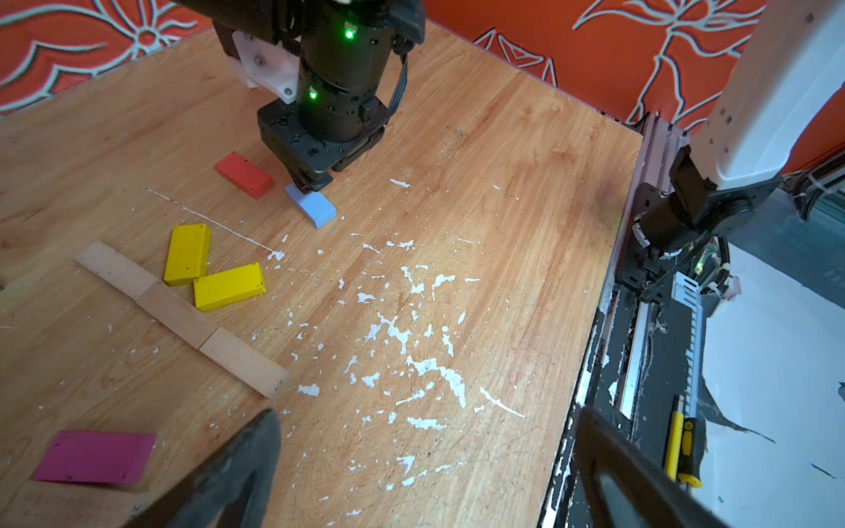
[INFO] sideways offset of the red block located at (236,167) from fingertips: Left by 23.1 centimeters.
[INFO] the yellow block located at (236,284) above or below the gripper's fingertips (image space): Above.
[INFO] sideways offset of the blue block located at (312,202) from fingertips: Left by 13.5 centimeters.
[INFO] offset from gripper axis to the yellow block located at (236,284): Left by 19.0 centimeters and down by 6.9 centimeters.
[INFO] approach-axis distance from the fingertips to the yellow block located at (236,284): 18.7 centimeters.
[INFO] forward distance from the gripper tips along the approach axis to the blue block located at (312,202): 27.5 centimeters.
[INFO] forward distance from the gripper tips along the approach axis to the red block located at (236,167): 30.1 centimeters.
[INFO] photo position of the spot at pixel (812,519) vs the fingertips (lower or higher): Lower.
